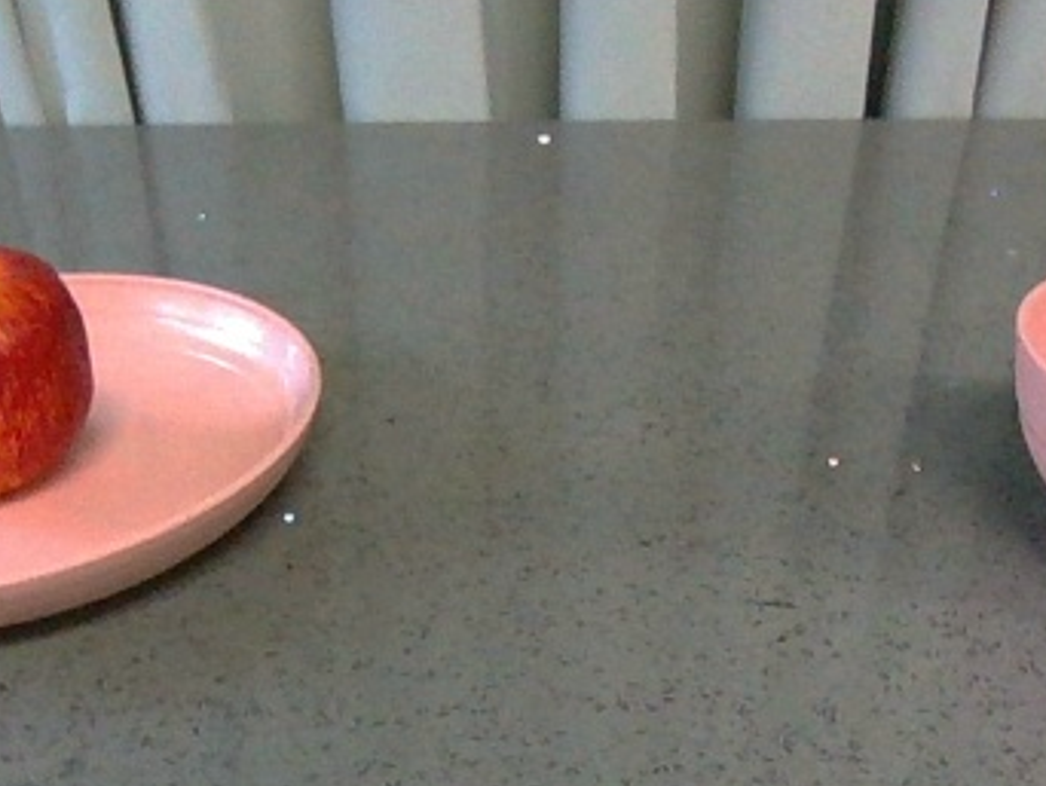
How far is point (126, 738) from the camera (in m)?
0.28
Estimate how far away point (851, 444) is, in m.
0.39
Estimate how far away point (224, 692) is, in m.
0.29
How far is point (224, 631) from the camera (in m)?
0.31
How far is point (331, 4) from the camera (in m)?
0.69
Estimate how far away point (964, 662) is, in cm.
29.7
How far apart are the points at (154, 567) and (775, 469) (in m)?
0.19
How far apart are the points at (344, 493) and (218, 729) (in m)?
0.11
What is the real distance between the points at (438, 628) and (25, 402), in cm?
12.8
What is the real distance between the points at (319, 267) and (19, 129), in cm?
29.7
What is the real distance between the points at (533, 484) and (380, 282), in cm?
18.1
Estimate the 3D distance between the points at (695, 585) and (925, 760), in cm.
8.0
